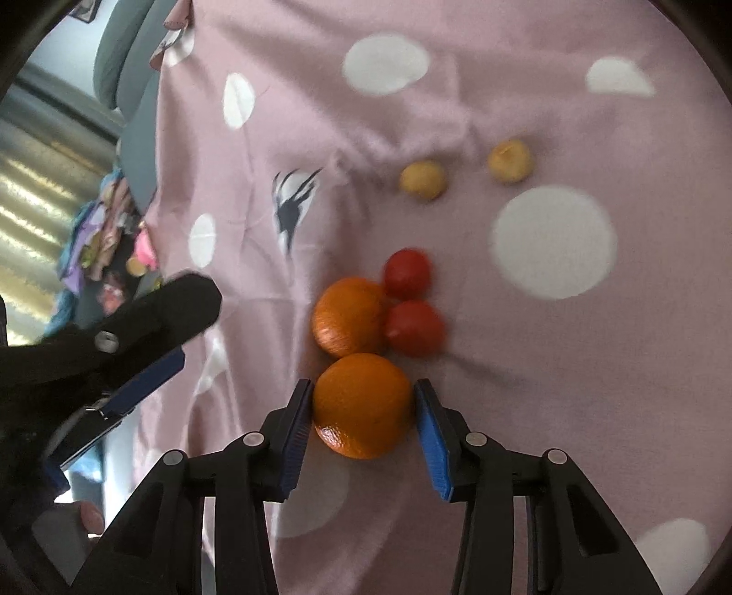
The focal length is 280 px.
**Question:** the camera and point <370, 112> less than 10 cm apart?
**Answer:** No.

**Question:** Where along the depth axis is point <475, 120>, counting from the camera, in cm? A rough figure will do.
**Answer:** ~13 cm.

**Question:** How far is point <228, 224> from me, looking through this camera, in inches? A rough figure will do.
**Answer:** ~11 in.

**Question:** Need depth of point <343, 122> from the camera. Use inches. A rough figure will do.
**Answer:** ~7 in.

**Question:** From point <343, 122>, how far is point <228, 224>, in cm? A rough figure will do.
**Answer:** ~19 cm.

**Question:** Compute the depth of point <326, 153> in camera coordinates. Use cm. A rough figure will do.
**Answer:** ~20 cm.

